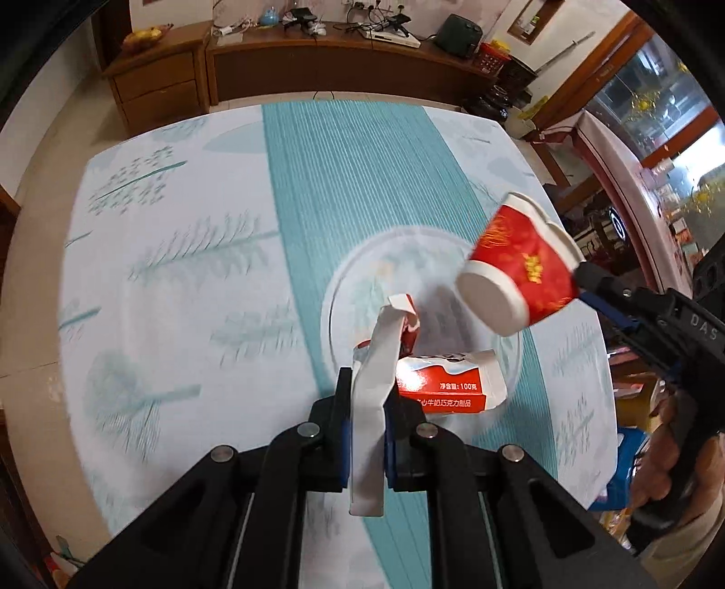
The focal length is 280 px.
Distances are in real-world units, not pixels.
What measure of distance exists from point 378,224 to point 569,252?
164mm

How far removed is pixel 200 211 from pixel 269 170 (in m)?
0.077

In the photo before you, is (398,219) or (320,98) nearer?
(398,219)

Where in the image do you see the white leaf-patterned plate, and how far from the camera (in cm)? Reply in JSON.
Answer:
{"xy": [358, 272], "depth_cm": 22.8}

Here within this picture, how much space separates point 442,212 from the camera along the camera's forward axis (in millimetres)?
271

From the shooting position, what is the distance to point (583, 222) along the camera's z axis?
1.079m

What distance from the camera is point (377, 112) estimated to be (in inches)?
11.67

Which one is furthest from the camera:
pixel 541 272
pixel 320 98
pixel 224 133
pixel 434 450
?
pixel 320 98

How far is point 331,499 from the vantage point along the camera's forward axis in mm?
174

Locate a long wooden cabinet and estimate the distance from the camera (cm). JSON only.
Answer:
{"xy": [317, 68], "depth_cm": 103.0}

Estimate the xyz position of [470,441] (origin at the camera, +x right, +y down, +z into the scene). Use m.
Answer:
(0.095, 0.119, 0.212)

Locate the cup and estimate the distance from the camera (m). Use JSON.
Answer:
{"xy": [521, 265], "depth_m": 0.140}

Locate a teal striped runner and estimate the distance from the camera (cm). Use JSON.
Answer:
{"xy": [358, 181], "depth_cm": 25.5}

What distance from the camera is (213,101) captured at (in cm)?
100.0

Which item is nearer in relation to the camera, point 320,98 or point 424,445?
point 424,445

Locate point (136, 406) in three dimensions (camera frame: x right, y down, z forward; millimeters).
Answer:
(-176, 77, 154)

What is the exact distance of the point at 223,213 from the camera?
0.698 feet

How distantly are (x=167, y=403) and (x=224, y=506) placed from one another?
0.514 ft

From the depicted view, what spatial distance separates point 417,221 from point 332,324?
0.131m

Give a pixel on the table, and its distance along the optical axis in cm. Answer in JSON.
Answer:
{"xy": [181, 272], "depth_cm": 19.1}

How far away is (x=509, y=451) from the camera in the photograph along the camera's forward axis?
6.7 centimetres

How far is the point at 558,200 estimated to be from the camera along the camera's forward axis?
0.984 m

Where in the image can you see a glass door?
[657, 136]
